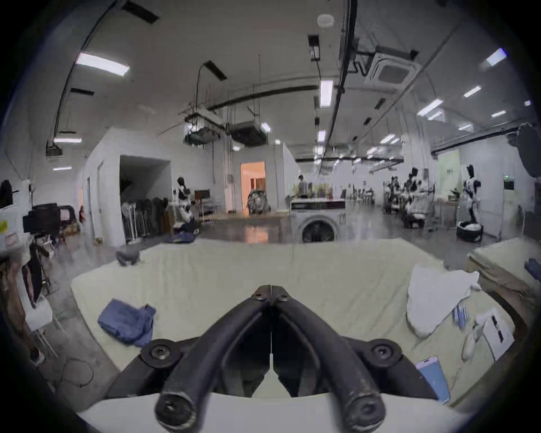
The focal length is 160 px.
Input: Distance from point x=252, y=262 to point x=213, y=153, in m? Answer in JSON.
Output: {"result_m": 6.690}
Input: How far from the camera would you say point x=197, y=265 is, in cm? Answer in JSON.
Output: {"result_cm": 81.0}
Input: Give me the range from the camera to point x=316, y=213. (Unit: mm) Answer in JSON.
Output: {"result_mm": 1605}
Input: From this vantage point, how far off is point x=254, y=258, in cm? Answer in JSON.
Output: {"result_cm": 91.2}
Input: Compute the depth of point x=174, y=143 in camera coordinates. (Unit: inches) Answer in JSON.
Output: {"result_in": 185.6}
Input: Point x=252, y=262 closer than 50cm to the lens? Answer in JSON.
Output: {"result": false}
